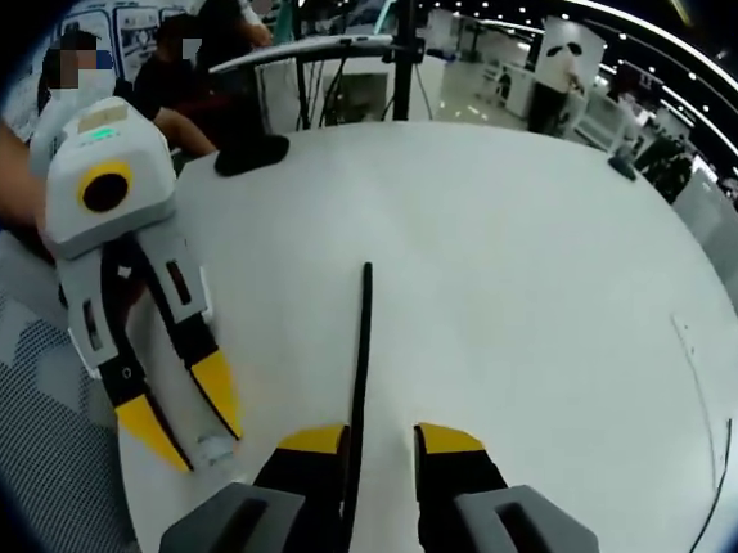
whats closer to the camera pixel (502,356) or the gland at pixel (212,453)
The gland at pixel (212,453)
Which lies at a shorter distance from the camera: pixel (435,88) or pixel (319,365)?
Pixel (319,365)
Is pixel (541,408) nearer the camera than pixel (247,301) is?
Yes
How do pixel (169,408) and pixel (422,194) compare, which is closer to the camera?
Pixel (169,408)
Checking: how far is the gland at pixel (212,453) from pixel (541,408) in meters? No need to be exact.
Roughly 0.20m
